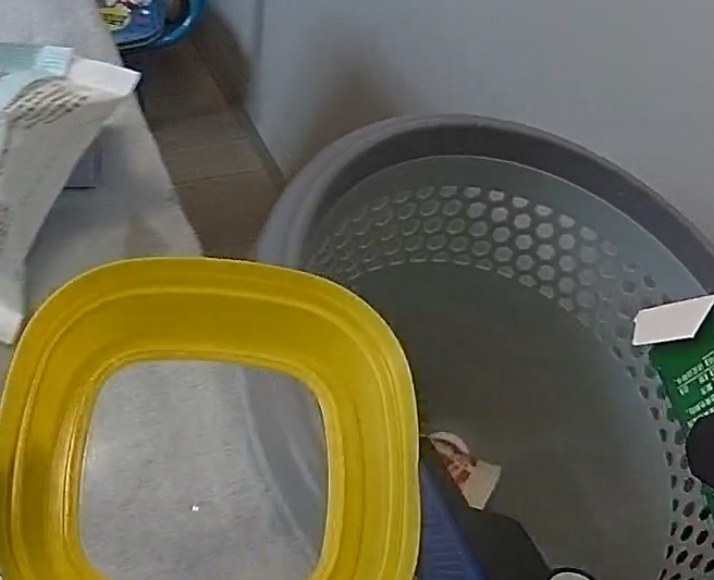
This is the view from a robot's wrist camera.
Query: From this vantage point, how far off is the yellow plastic lid at x=205, y=465? It may not be in the frame, in which case answer "missing".
Result: Its depth is about 202 millimeters.
